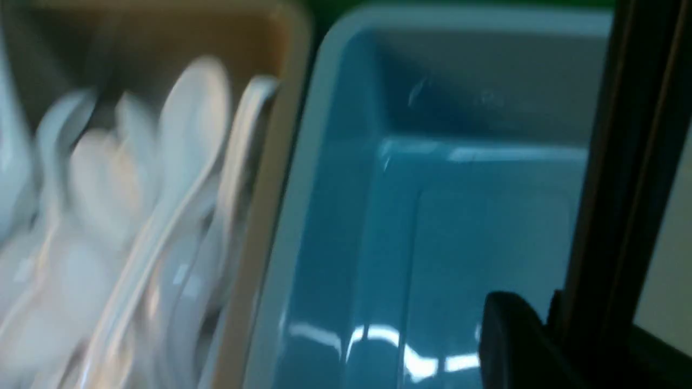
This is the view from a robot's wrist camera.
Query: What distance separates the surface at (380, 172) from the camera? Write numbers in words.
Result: Three hundred forty-two millimetres.
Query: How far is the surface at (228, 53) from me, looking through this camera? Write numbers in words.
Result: Three hundred twenty millimetres.
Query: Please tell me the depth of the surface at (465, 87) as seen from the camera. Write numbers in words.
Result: Three hundred nineteen millimetres.
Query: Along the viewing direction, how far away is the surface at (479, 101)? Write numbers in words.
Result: Three hundred twenty-four millimetres.
